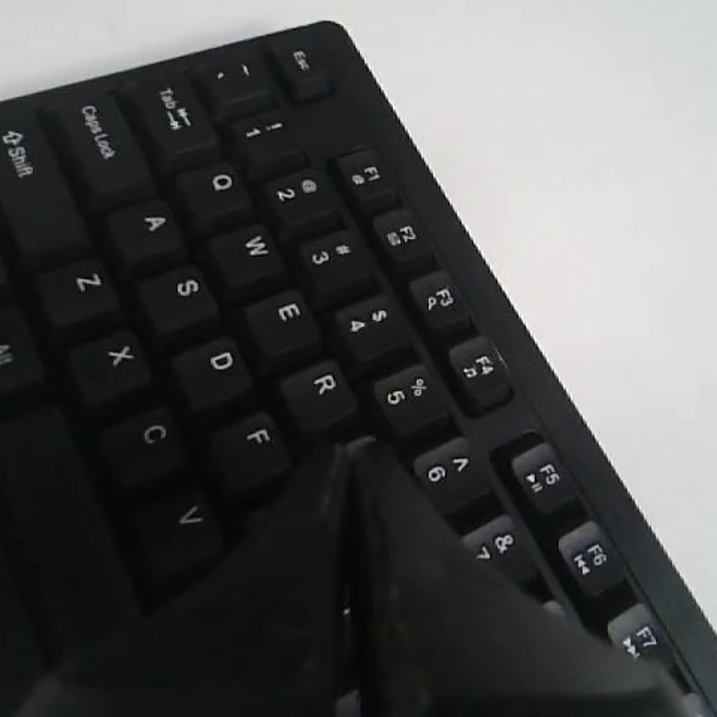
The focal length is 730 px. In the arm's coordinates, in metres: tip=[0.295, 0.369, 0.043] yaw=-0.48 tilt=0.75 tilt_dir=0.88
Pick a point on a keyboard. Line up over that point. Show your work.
Keyboard: at (153, 280)
Spot straight below the gripper: (311, 550)
Offset right in the image ≈ -0.037 m
Offset up in the image ≈ 0.058 m
Image right, in the arm's axes = (cos(yaw), sin(yaw)) = (cos(-0.48), sin(-0.48)) = (0.887, -0.462)
Image up, in the arm's axes = (-sin(yaw), cos(yaw)) = (0.462, 0.887)
Move = offset right · image right + offset up · image up = -0.037 · (0.887, -0.462) + 0.058 · (0.462, 0.887) = (-0.006, 0.069) m
New position = tip + move = (0.295, 0.369) + (-0.006, 0.069) = (0.289, 0.438) m
Length of the move = √((-0.006)² + 0.069²) = 0.069 m
Lined up before moving (within 0.02 m)? 0.069 ≥ 0.02, so no
